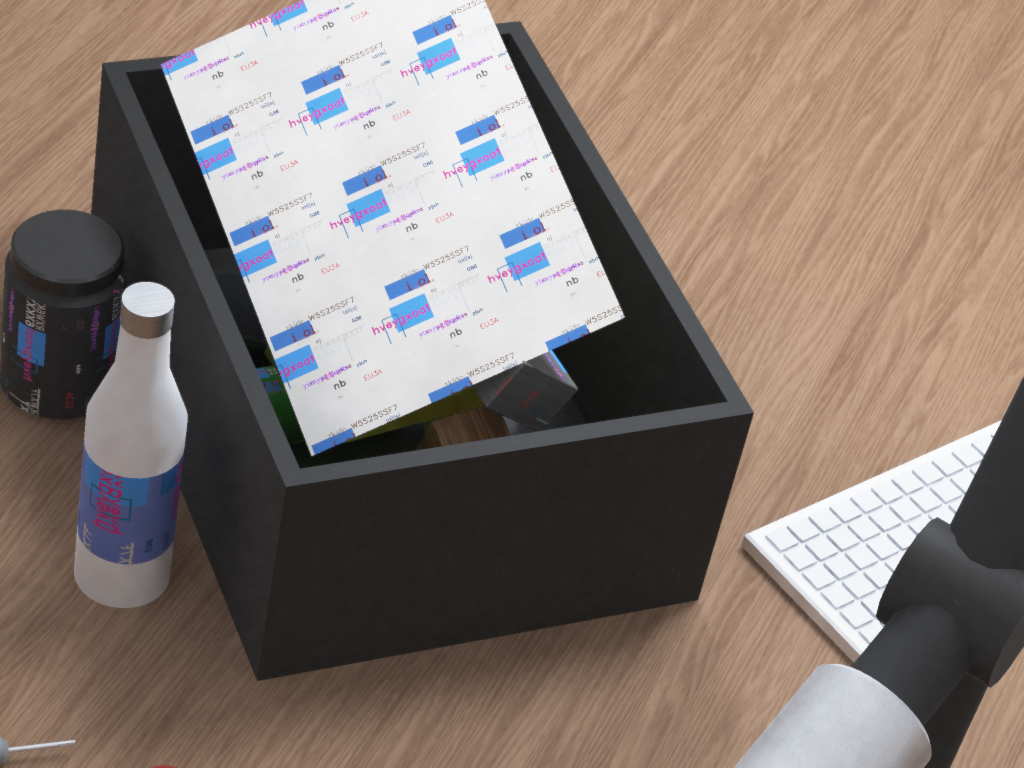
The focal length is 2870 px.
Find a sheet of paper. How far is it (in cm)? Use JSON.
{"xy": [387, 204], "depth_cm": 181.0}
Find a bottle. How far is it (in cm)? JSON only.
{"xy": [132, 460], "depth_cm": 169.3}
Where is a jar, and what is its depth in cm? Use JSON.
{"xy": [60, 311], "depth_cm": 181.8}
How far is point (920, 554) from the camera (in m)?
1.330
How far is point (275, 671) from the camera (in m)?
1.755
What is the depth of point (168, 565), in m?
1.783
